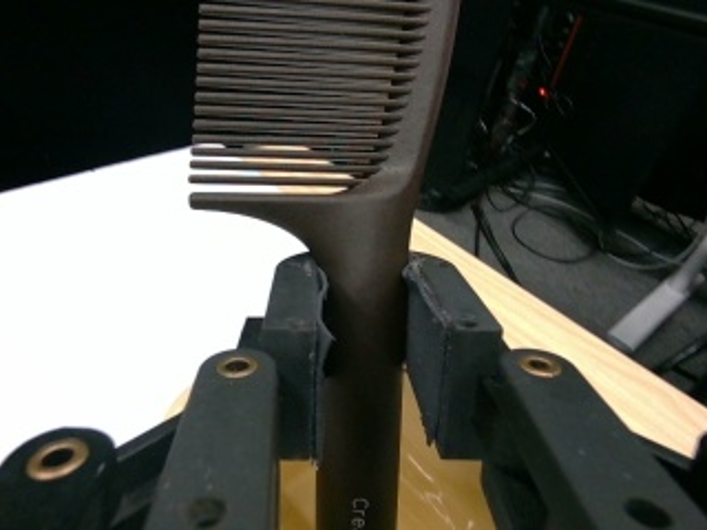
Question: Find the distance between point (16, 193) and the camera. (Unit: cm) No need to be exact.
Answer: Approximately 36 centimetres.

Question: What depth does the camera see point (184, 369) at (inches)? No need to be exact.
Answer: Roughly 10 inches.

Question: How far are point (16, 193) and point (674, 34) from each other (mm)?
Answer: Approximately 974 millimetres.

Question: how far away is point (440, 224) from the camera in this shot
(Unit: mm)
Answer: Maybe 1618 millimetres.

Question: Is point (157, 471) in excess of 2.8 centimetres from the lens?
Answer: yes

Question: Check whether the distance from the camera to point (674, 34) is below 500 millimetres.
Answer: no

